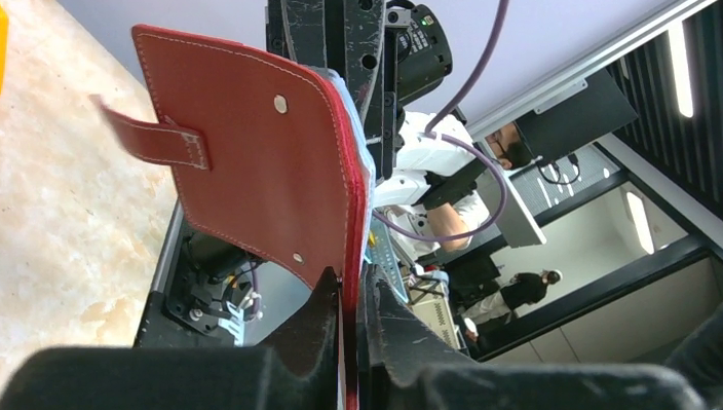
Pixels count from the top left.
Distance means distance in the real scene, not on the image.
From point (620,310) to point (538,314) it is 0.696 m.
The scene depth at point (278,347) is 0.081 m.
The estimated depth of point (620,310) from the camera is 3.961 m.
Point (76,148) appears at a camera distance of 0.450 m.
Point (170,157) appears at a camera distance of 0.184 m.
